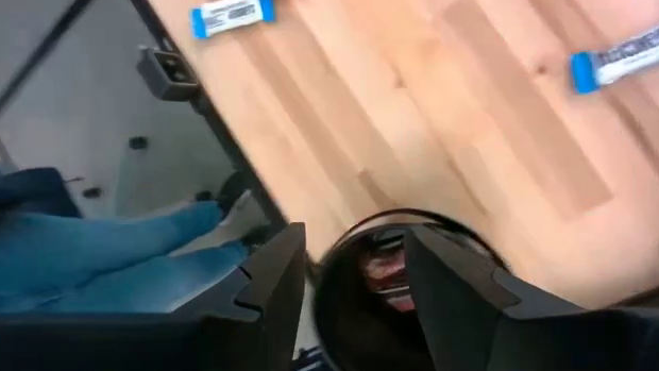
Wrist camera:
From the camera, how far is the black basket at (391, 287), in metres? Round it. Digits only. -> 0.33
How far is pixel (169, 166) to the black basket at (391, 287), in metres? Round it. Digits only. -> 1.48
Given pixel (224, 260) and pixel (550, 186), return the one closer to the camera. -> pixel (550, 186)
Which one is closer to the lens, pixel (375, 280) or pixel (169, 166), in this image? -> pixel (375, 280)
